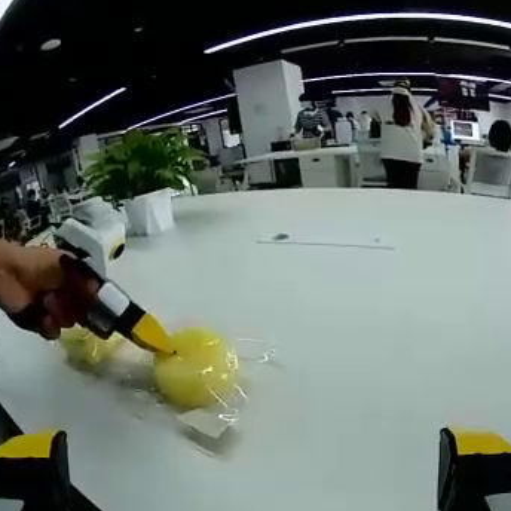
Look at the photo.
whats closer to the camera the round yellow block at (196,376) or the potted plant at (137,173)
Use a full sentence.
When the round yellow block at (196,376) and the potted plant at (137,173) are compared by distance to the camera, the closer is the round yellow block.

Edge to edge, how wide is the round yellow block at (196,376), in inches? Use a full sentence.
The real width of the round yellow block at (196,376) is roughly 3.3in.

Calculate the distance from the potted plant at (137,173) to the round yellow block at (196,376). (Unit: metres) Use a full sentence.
Measured in 3D, the distance from the potted plant at (137,173) to the round yellow block at (196,376) is 0.693m.

